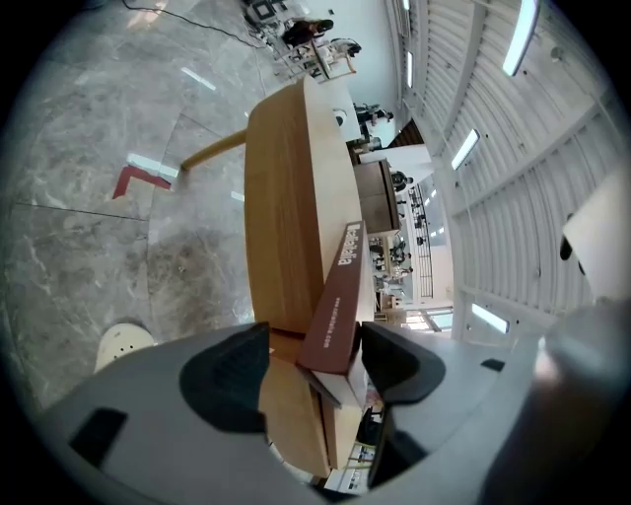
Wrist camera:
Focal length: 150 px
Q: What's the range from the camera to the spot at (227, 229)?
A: 49.2 cm
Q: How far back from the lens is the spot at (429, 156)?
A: 311.1 cm
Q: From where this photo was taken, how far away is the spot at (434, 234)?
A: 362.9 cm
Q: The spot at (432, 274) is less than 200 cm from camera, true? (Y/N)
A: N
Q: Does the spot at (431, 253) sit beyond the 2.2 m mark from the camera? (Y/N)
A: Y
